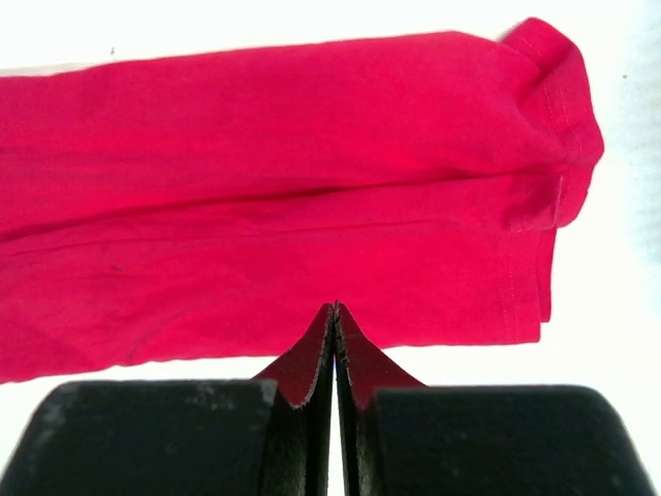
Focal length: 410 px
Distance from camera: which is greater, pixel column 201, row 376 or the shirt at pixel column 289, row 207?
(A) pixel column 201, row 376 (B) the shirt at pixel column 289, row 207
(A)
Distance from camera: which is greater, pixel column 489, row 79 or pixel column 580, row 278?
(A) pixel column 580, row 278 (B) pixel column 489, row 79
(A)
Distance from camera: which is greater, pixel column 626, row 292 or pixel column 96, row 149?
(A) pixel column 626, row 292 (B) pixel column 96, row 149
(A)
What's the spatial distance between pixel column 201, row 376 and the shirt at pixel column 289, row 207?
(A) 2.2 inches (B) 5.9 inches (C) 3.6 inches
(B)
How far is it from pixel column 489, row 79 over to pixel column 285, row 245?
(A) 12.5 inches (B) 8.4 inches (C) 3.8 inches (D) 5.7 inches
(D)
Depth estimate for pixel column 457, row 289, please.
(A) 10.1 inches (B) 55.7 inches (C) 17.9 inches (D) 31.5 inches
(A)
How far is pixel column 96, row 149 located from pixel column 580, row 278?
(A) 19.7 inches (B) 12.3 inches
(B)
